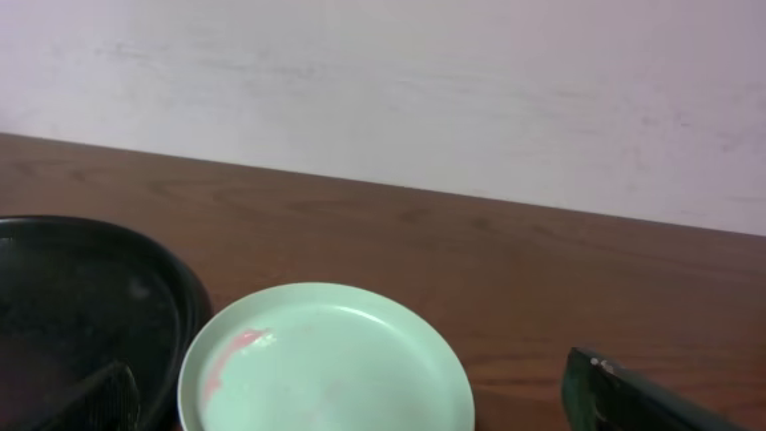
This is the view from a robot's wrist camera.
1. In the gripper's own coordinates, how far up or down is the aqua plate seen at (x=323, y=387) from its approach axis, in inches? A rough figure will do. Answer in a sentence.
For the arm to point straight at the aqua plate seen at (x=323, y=387), its up/down shift in the gripper's own frame is 6 inches down.
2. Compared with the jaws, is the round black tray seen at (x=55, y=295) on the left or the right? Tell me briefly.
Confirmed: left.
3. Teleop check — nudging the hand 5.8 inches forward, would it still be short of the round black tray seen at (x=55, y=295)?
Yes.
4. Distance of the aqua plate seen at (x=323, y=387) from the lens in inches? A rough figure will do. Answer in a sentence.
The aqua plate seen at (x=323, y=387) sits about 12 inches away.
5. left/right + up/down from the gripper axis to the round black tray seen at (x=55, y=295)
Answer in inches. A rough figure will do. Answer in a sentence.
To line the gripper up with the round black tray seen at (x=55, y=295) in its own frame, it should move 9 inches left and 5 inches down.
